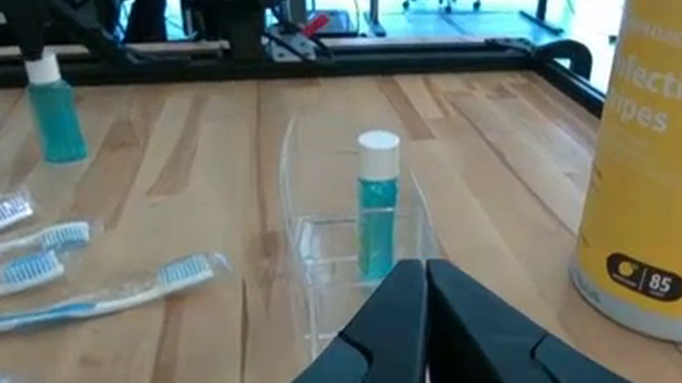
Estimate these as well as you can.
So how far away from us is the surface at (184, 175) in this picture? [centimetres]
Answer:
I'd estimate 49.6 centimetres.
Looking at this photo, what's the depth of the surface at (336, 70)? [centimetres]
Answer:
Somewhere near 72.4 centimetres.
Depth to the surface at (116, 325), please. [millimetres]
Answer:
Looks like 332 millimetres.
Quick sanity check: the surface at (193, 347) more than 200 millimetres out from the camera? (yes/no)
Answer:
yes
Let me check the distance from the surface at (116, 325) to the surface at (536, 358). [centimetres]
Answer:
Estimated: 30.6 centimetres.
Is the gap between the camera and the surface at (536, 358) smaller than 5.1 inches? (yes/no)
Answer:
yes
